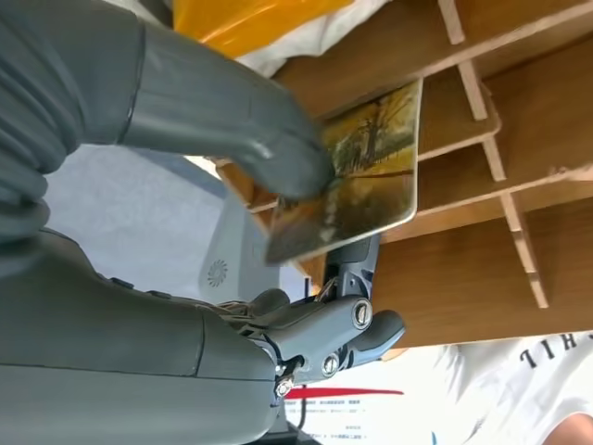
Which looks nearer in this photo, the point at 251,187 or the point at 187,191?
the point at 251,187

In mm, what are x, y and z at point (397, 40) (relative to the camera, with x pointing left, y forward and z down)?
(-32, 124, -58)

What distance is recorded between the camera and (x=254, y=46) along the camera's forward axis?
0.135 meters

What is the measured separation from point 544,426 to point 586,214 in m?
0.593

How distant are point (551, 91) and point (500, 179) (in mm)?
39

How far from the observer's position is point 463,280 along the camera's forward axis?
0.670ft

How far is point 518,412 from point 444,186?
650 mm

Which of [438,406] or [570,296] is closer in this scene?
[570,296]

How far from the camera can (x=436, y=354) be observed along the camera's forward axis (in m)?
0.655

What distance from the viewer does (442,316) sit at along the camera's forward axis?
20.3cm

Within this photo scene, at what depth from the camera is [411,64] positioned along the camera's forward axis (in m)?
0.119

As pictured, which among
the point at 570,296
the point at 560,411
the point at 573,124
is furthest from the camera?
the point at 560,411

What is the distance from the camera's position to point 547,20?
0.099m

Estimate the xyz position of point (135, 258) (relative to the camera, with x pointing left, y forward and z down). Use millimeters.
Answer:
(1096, 2792, 245)

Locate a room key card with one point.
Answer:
[363, 177]

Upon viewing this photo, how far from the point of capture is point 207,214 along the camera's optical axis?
2133 mm

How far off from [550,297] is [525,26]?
128 millimetres

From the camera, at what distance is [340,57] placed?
137mm
